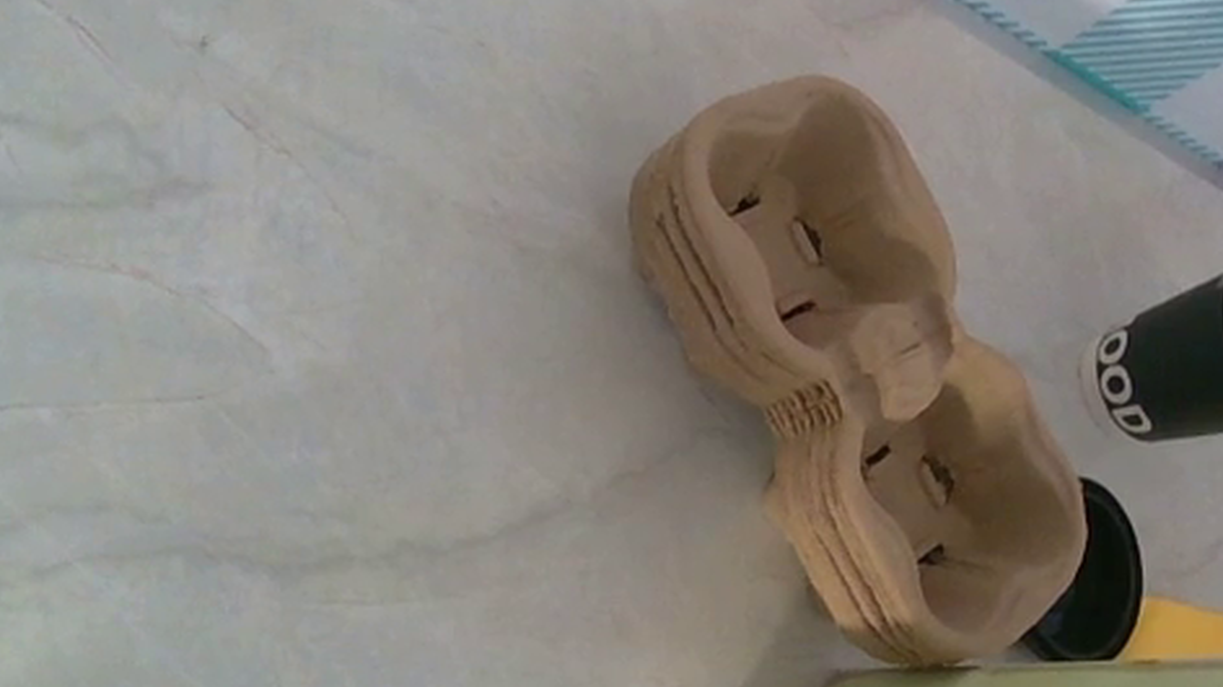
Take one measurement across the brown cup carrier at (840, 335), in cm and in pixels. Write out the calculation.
Physical span ≈ 21.0 cm
Edge pixels: (717, 104), (1006, 643)
Span in pixels = √((1006 - 717)² + (643 - 104)²) = 612 px
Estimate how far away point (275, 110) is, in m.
0.336
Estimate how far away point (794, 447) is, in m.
0.361
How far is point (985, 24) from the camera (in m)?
0.594
